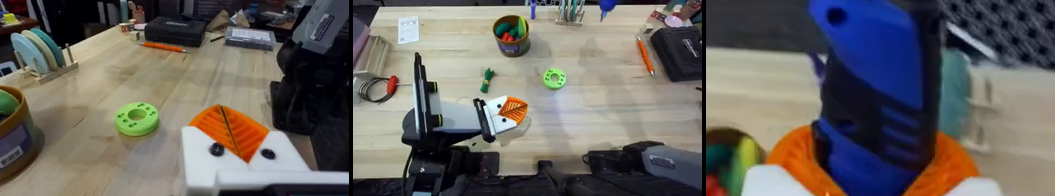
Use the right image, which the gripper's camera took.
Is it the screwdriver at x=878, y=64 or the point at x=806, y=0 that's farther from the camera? The point at x=806, y=0 is the farther one.
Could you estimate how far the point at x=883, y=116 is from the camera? I'd say 150 mm.
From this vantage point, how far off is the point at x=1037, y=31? Estimated at 1530 mm.
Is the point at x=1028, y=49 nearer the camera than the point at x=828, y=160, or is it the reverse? The point at x=828, y=160, I think.
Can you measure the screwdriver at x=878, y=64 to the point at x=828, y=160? ~43 mm
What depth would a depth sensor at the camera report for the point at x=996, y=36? 1621 mm.
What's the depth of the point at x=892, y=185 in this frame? It's roughly 156 mm from the lens.
